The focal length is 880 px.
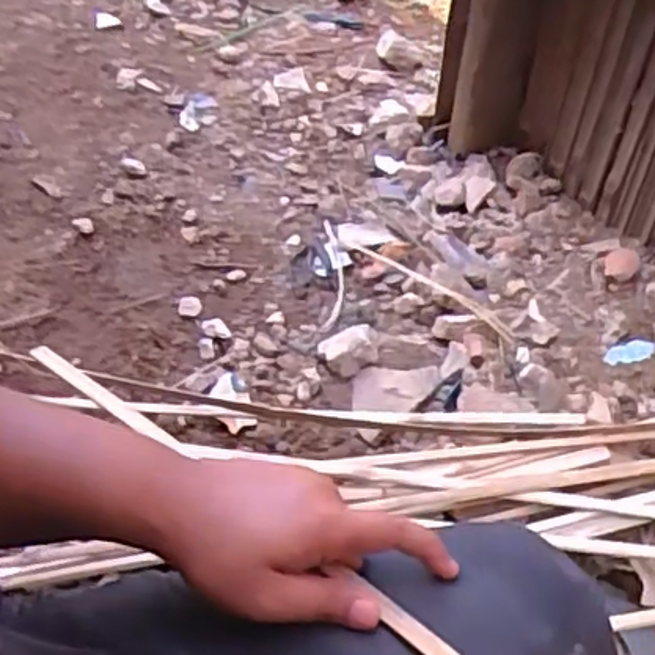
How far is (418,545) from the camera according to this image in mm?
475

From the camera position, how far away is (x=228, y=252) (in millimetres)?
1266

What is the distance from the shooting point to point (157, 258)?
126.1 cm

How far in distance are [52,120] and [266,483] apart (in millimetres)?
1150

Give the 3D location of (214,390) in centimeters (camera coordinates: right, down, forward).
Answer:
(-13.7, 7.7, 109.3)

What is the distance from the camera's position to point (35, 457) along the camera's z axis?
46.6 cm

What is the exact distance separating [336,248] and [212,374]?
0.875 feet

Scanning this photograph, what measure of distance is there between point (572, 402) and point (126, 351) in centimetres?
55.9

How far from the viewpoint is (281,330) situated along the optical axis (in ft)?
3.81

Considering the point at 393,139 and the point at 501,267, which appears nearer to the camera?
the point at 501,267

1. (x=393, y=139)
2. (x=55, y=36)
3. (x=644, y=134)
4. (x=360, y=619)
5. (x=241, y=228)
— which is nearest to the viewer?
(x=360, y=619)

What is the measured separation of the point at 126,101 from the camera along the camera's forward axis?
1494 mm

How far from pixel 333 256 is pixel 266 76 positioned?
0.47 m

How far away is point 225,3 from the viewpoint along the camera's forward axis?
5.654 ft

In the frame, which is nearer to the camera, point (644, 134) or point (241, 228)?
point (644, 134)

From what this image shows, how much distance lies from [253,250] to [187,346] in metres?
0.19

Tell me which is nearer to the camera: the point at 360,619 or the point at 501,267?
the point at 360,619

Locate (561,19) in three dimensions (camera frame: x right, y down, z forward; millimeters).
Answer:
(321, -422, 1190)

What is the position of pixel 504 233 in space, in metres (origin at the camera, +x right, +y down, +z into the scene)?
(0.252, -0.134, 1.235)

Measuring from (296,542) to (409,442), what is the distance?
572 millimetres

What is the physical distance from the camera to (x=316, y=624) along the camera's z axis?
465mm

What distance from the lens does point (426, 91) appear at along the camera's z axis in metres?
1.53

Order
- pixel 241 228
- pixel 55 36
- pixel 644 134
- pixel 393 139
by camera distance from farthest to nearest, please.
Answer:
pixel 55 36
pixel 393 139
pixel 241 228
pixel 644 134
